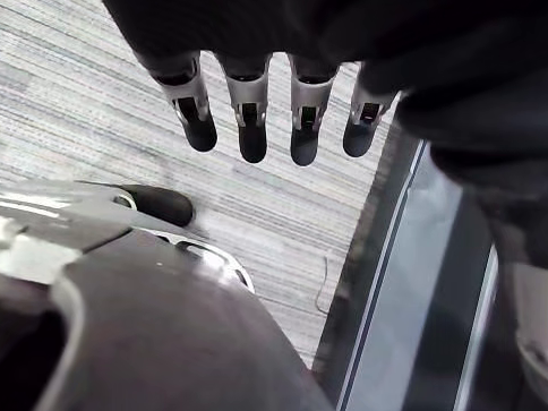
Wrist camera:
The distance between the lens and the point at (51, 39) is 54.9 centimeters.
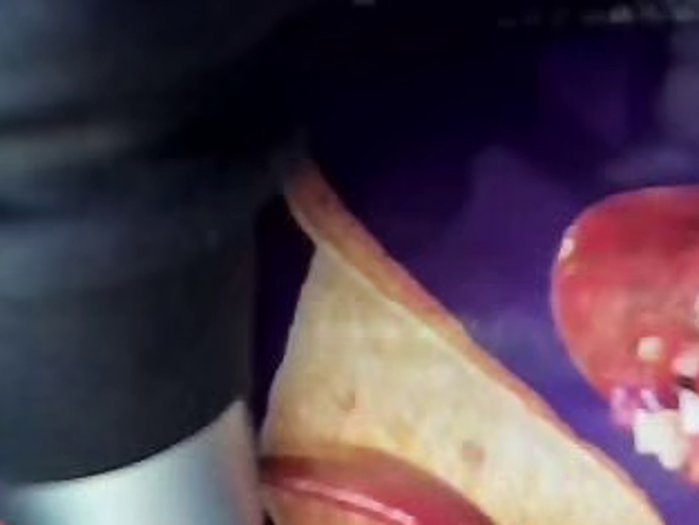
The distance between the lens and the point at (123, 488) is 6.1 centimeters.
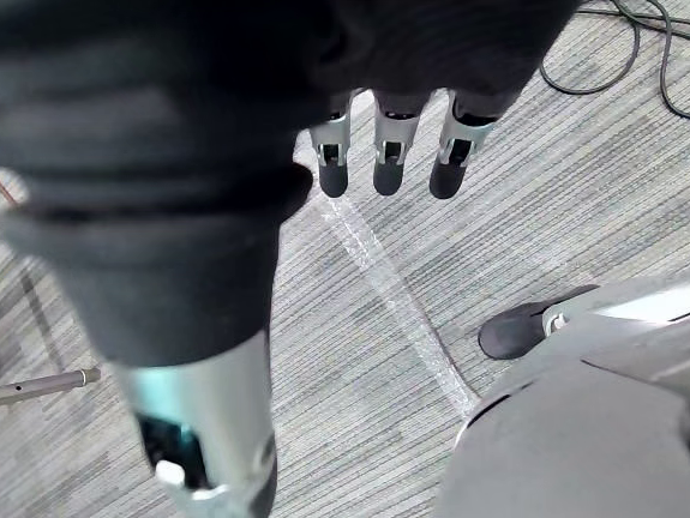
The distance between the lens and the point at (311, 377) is 65.0 centimeters.
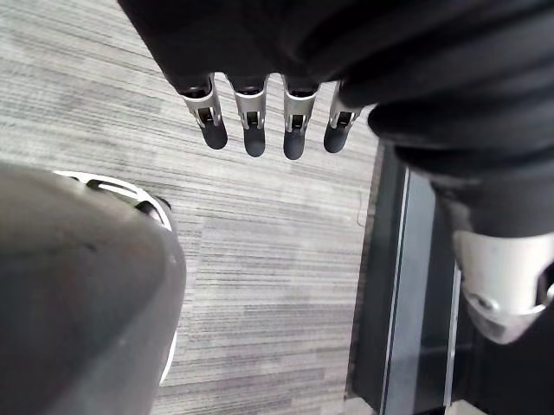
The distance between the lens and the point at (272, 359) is 65.8 centimeters.
